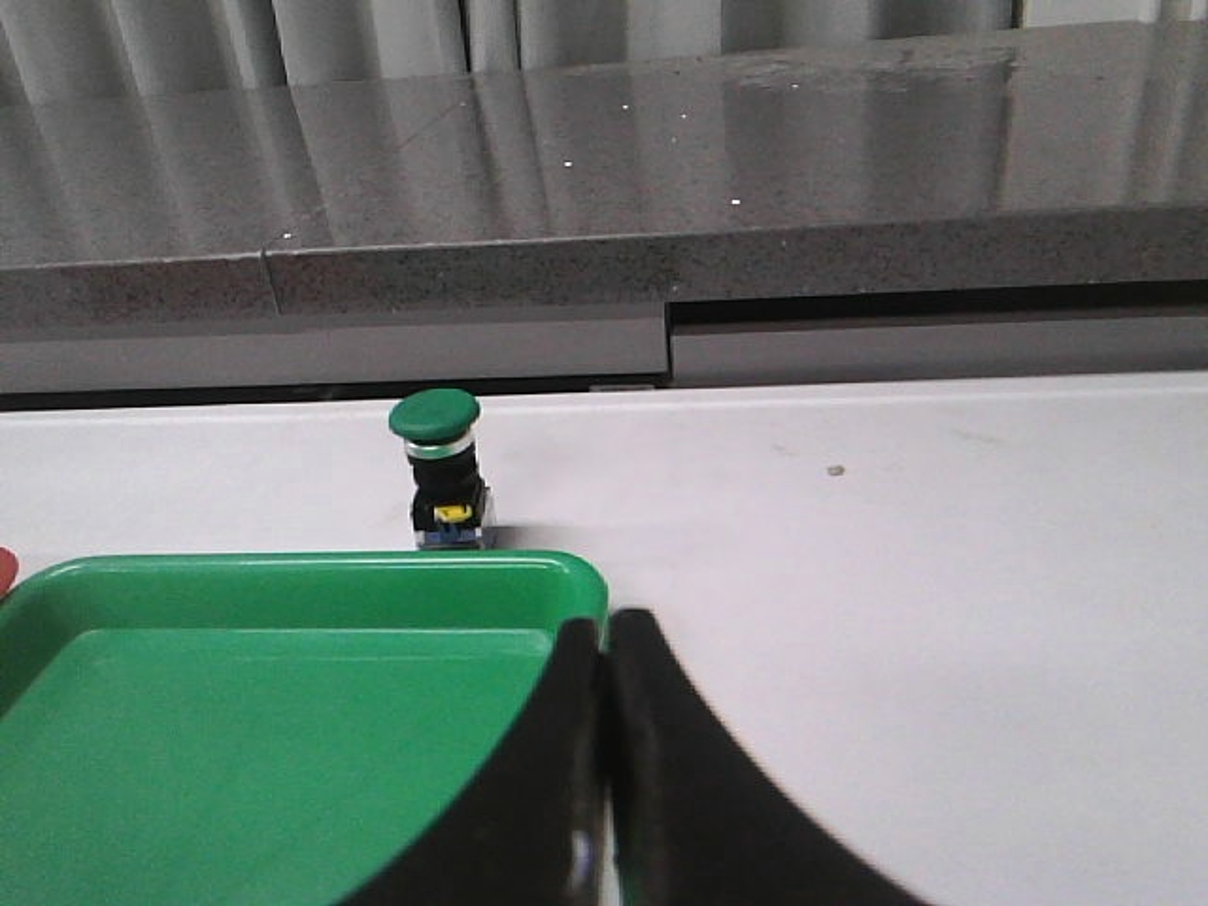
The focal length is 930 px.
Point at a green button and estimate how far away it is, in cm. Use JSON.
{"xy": [435, 416], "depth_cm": 38.7}
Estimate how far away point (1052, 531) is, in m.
0.408
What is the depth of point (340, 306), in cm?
54.0
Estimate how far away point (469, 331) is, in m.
0.556
